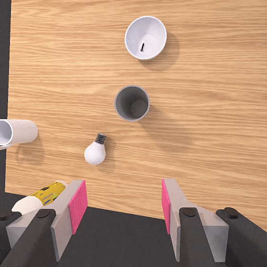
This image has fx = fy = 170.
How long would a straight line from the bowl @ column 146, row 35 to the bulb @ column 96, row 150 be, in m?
Approximately 0.31 m

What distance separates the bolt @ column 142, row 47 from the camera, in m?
Approximately 0.42 m

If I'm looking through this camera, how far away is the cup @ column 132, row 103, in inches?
Approximately 17 in

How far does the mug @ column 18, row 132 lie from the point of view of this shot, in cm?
Approximately 43 cm

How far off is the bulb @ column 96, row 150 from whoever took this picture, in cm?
Approximately 42 cm

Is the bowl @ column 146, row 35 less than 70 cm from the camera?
Yep

